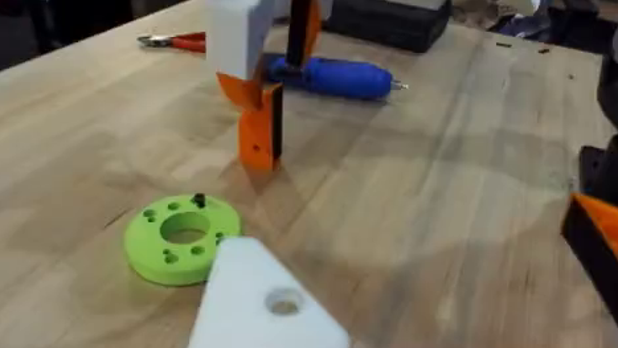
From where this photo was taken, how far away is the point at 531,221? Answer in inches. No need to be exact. Approximately 17 in.
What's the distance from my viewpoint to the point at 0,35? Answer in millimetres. Approximately 3009 mm.
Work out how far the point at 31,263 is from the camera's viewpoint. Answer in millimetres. Approximately 375 mm.
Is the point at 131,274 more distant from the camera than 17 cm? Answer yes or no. Yes.
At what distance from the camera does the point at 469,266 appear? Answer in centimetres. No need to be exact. Approximately 39 cm.
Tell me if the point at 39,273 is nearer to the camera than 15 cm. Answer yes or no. No.
